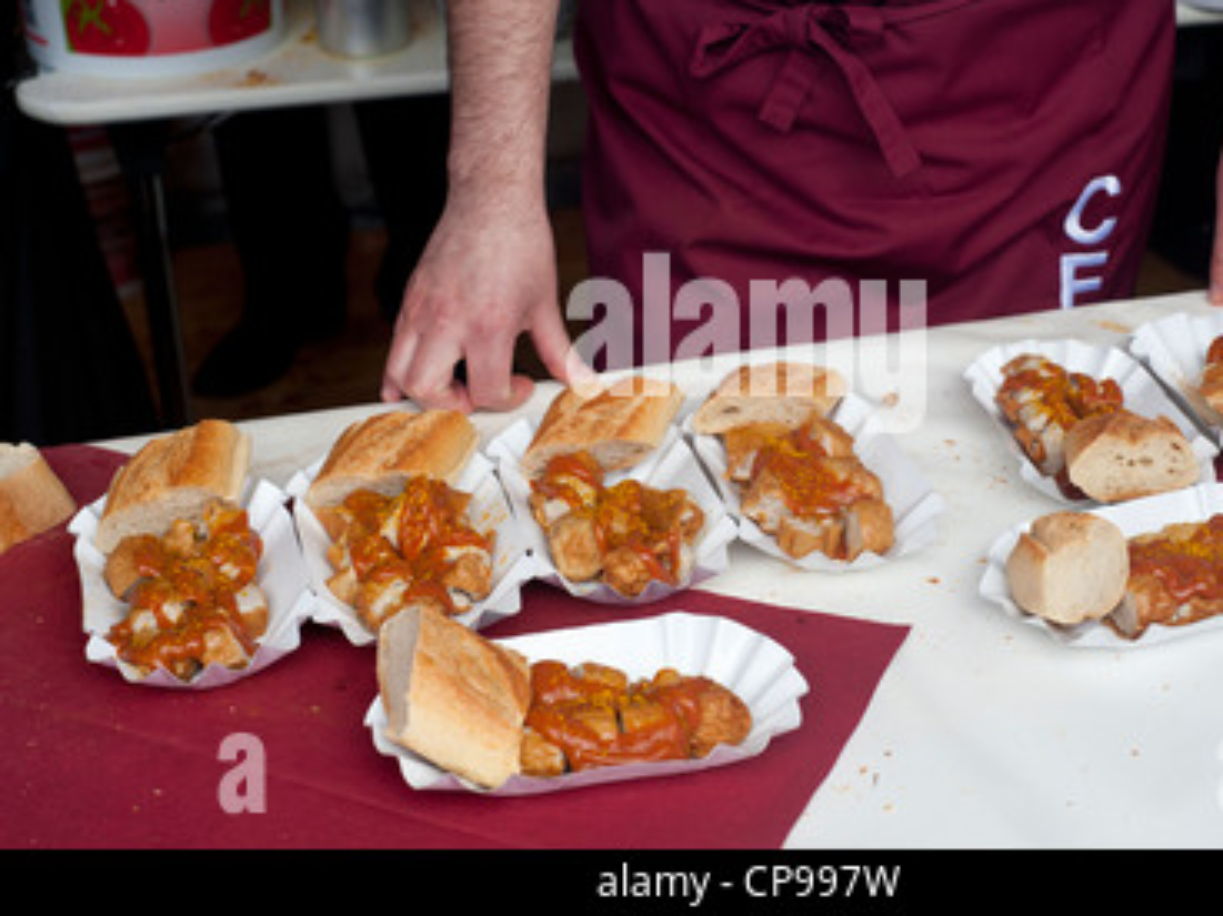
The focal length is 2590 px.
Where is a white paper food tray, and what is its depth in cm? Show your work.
Location: (644, 661)
Endpoints: (378, 747), (794, 661)
Size in the image = √((794 - 378)² + (747 - 661)²) = 425 px
Physical size ≈ 20.7 cm
Distance = focal length × physical size / size in the image = 2590 × 20.7 / 425 = 126.1 cm
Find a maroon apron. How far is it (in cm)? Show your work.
Location: (864, 124)
Endpoints: (584, 171), (1171, 71)
Size in the image = √((1171 - 584)² + (171 - 71)²) = 595 px
Physical size ≈ 37.7 cm
Distance = focal length × physical size / size in the image = 2590 × 37.7 / 595 = 164.1 cm
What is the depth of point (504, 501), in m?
1.368
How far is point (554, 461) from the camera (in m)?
1.373
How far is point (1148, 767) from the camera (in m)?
1.220
